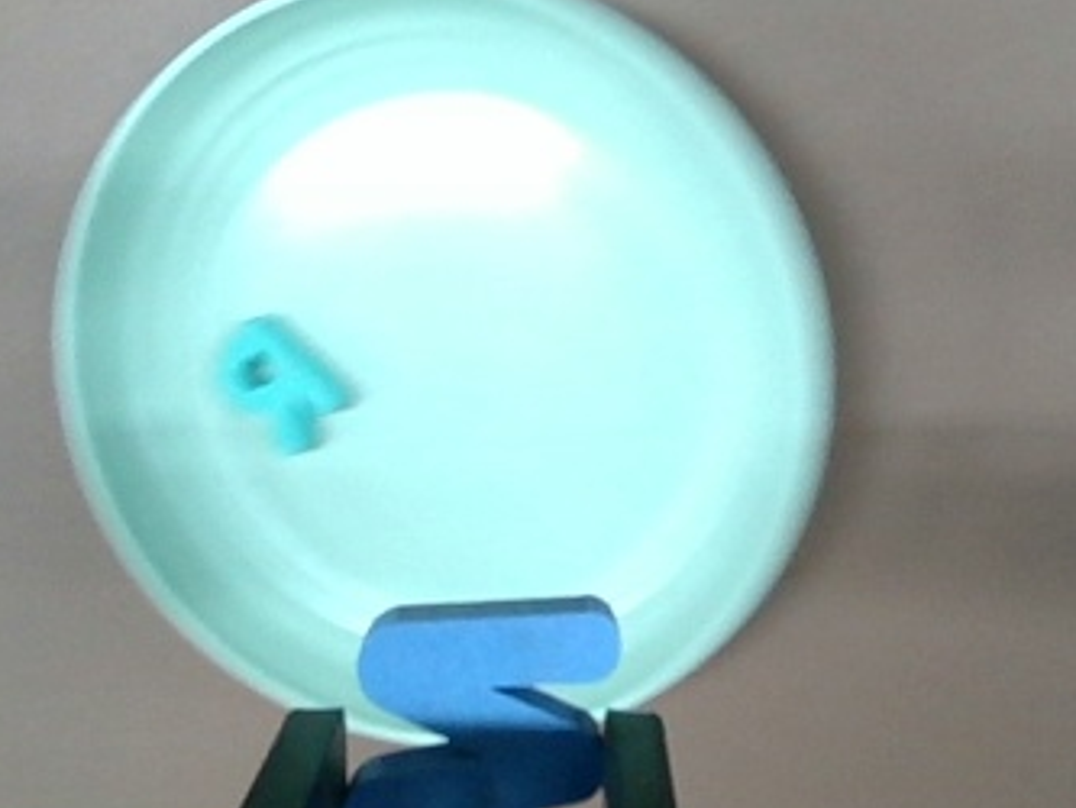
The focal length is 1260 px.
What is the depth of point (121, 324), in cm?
34.2
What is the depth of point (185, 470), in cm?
35.2
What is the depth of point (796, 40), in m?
0.30
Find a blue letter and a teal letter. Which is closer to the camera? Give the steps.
Blue letter: pixel (476, 748), depth: about 14.8 cm
Teal letter: pixel (282, 382), depth: about 34.0 cm
Depths: 14.8 < 34.0
Closer to the camera: blue letter
